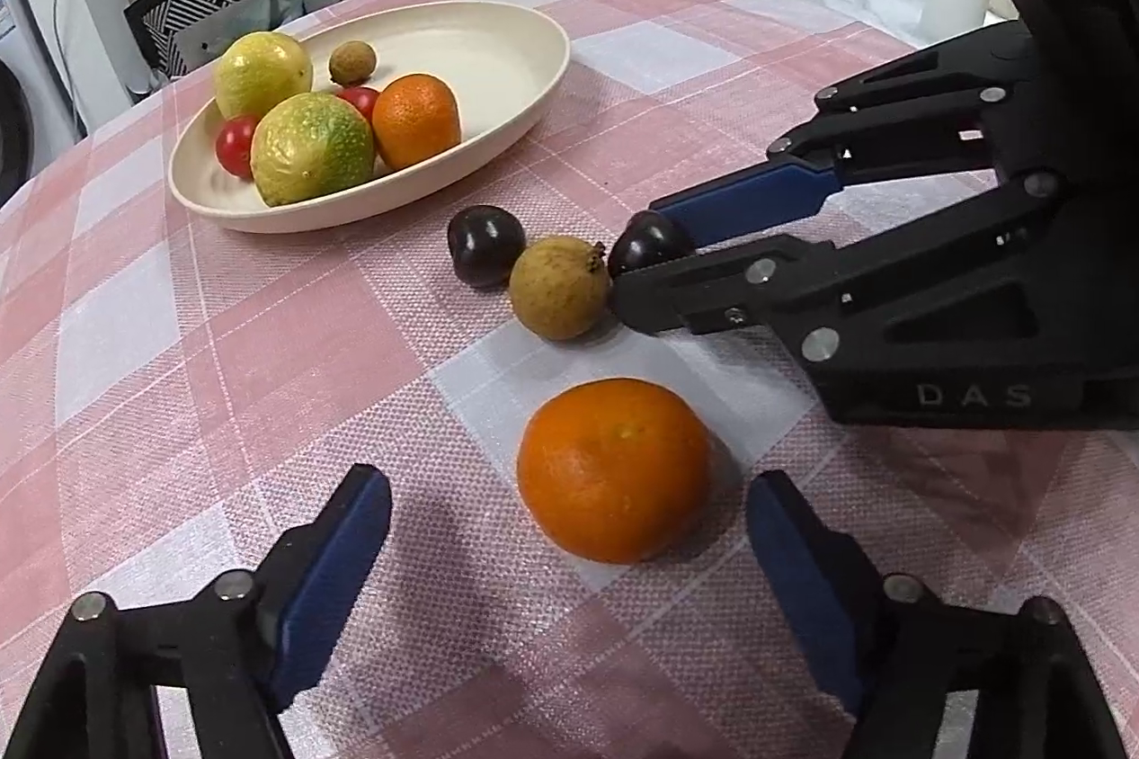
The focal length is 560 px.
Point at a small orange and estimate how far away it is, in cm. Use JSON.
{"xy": [613, 465], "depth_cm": 10.0}
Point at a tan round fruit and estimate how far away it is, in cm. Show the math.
Pixel: (558, 278)
Edge pixels: (559, 236), (559, 340)
Size in pixels = 340 - 236 = 104 px
True size ~ 2.7 cm
Depth = focal length * true size / size in pixels = 560 * 2.7 / 104 = 14.5 cm
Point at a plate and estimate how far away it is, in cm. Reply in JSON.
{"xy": [502, 58], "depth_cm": 26.6}
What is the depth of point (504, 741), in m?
0.09
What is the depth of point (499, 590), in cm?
11.4
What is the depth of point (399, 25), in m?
0.29
